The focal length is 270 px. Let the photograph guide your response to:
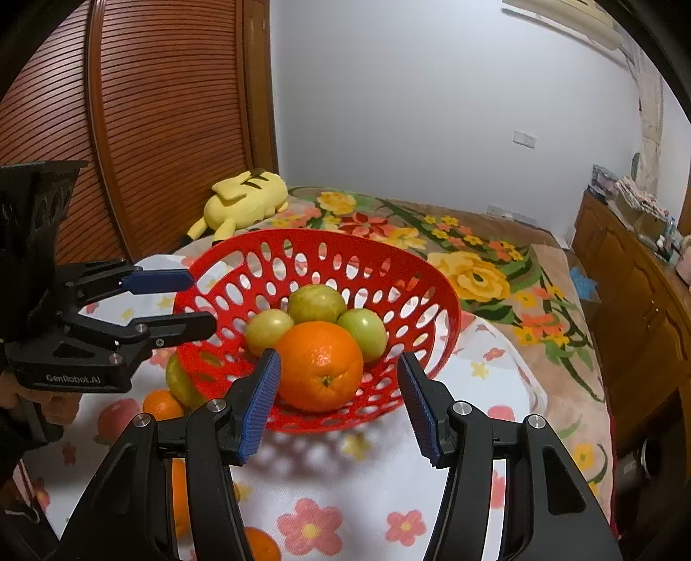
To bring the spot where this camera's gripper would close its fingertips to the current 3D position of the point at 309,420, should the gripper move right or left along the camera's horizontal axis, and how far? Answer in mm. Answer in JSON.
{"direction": "left", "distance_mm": 23}

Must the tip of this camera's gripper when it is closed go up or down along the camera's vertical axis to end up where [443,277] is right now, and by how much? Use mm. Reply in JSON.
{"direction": "up", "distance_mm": 44}

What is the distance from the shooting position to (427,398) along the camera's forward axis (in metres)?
0.082

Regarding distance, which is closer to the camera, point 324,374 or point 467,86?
point 324,374

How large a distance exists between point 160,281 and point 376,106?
6.543 feet

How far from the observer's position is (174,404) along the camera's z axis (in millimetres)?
197

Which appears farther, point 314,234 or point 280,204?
point 280,204

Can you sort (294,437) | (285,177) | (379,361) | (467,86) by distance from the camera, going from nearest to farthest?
(294,437), (379,361), (467,86), (285,177)

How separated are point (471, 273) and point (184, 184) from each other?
1.129 meters

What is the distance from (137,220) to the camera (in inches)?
27.95

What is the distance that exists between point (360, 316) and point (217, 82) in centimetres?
116.4

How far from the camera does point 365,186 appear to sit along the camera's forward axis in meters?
2.083

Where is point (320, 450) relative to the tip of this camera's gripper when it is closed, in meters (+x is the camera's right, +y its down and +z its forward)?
(-0.018, 0.110, 0.074)

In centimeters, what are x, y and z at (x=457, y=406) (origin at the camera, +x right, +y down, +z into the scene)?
(3.9, 4.0, 7.4)

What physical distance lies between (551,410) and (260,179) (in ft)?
4.327

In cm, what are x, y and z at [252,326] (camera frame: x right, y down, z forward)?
(-8.8, 4.1, 26.0)

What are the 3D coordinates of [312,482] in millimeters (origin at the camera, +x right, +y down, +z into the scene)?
(-22, 166, 179)

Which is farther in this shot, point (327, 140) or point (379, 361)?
point (327, 140)

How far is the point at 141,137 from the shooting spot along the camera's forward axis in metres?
0.605

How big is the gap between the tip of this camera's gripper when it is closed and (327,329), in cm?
7.7

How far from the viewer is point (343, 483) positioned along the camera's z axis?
0.586 feet

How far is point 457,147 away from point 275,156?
151.1 cm

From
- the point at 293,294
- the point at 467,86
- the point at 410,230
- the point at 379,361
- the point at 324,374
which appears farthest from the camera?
the point at 467,86

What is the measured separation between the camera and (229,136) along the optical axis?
993mm

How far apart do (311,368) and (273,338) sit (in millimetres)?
84

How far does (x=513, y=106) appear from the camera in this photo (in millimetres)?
1195

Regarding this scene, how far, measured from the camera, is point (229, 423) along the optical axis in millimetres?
71
